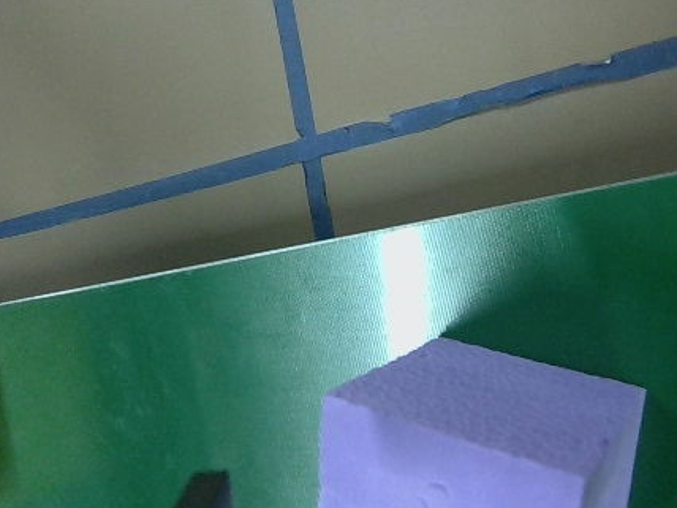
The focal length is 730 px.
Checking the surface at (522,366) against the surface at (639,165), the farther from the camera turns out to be the surface at (639,165).
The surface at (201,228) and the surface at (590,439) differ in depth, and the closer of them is the surface at (590,439).
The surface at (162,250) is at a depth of 0.382 meters.
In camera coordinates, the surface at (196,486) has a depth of 0.142 meters.
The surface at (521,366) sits 0.197 meters from the camera.
